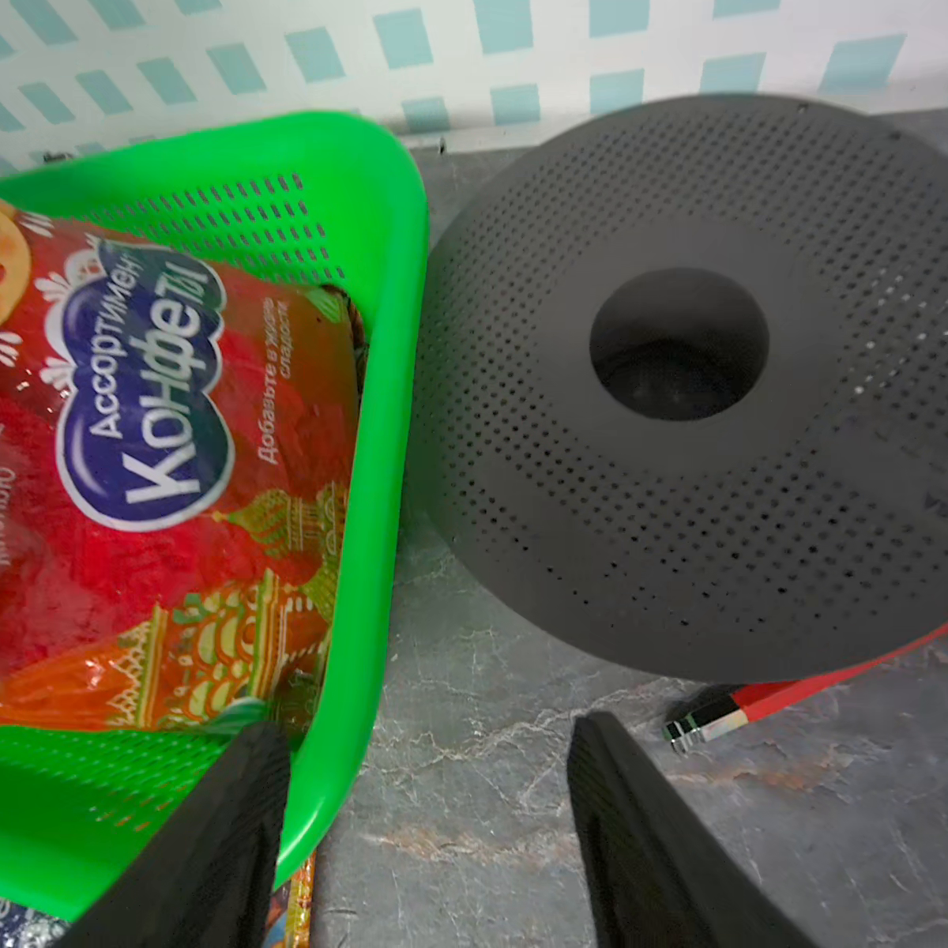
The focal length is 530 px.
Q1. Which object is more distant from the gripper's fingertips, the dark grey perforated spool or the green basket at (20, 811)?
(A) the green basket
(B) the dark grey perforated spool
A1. A

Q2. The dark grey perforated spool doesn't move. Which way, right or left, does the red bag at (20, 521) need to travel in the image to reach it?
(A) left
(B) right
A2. B

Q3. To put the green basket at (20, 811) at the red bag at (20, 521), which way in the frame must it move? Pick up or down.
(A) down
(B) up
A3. B

